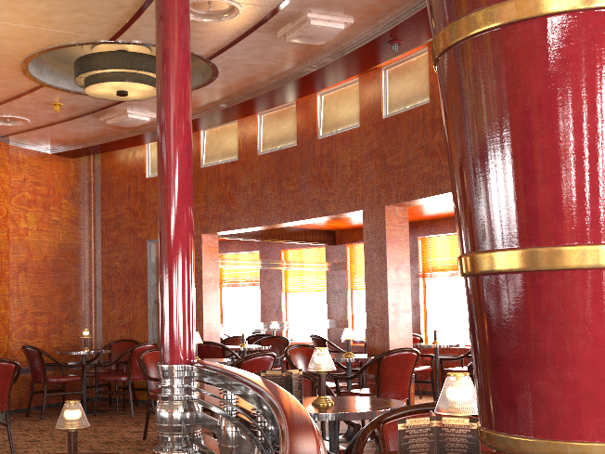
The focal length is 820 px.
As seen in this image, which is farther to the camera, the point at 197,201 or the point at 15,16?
the point at 197,201

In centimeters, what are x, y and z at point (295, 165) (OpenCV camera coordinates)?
(-7, -64, 859)

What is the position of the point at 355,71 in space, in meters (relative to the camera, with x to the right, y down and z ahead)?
(0.45, -1.33, 7.09)

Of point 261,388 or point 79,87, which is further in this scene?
point 79,87

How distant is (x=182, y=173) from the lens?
469 cm

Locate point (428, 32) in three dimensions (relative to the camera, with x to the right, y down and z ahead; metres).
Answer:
(0.92, -1.43, 6.16)

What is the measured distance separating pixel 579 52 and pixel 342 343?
11.1 meters

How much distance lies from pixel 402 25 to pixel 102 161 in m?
5.93

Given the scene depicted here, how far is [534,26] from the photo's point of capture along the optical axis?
2.50 feet

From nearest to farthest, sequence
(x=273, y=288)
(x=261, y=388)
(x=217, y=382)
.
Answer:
(x=261, y=388)
(x=217, y=382)
(x=273, y=288)

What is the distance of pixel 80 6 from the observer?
552 cm

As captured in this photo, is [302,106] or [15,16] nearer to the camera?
[15,16]

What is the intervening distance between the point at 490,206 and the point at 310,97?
25.5 feet

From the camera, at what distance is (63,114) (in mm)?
8461

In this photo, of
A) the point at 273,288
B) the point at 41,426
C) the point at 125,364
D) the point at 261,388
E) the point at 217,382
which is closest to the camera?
the point at 261,388

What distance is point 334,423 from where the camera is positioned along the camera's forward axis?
11.9 ft

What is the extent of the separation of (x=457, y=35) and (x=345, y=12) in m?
5.18

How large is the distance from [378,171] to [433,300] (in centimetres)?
366

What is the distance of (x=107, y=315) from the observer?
10614mm

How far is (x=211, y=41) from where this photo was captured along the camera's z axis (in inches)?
249

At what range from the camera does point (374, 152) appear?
7.61m

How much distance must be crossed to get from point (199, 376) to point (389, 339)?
3290mm

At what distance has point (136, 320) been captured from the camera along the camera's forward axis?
10315mm
